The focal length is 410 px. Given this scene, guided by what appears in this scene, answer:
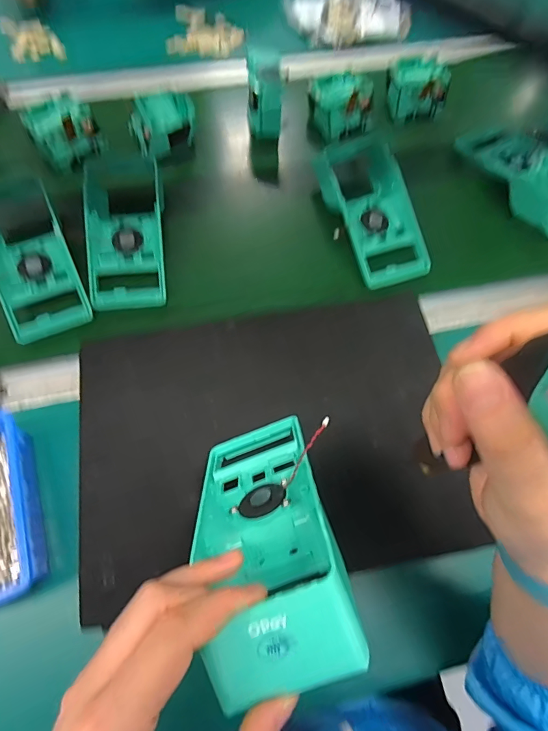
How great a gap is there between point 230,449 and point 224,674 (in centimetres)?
16.3

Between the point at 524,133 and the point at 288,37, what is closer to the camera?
the point at 524,133

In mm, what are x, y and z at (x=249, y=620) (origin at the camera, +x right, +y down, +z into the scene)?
(-12, 122, 192)

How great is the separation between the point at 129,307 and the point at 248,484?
0.826 ft

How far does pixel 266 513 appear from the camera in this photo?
272 mm

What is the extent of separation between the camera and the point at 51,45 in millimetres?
626

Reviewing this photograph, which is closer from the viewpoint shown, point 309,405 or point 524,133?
point 309,405

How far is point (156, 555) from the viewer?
318mm

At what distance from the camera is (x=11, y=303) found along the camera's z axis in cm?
42.9

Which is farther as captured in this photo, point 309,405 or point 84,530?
point 309,405

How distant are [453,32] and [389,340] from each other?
869 mm

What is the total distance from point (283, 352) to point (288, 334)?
0.019 metres

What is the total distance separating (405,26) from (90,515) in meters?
0.815

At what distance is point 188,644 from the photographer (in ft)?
0.552

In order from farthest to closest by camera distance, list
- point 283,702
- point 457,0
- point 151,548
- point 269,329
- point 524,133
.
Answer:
point 457,0
point 524,133
point 269,329
point 151,548
point 283,702

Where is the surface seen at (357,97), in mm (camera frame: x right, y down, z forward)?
(111, -352, 560)

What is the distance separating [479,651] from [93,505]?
319 mm

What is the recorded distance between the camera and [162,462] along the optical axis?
350mm

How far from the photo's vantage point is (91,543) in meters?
0.327

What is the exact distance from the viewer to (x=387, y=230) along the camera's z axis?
500mm

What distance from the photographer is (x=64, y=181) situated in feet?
1.755

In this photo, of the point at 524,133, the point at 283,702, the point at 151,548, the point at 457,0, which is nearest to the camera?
the point at 283,702

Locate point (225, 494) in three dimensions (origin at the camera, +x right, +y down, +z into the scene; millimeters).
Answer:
(-36, 95, 300)
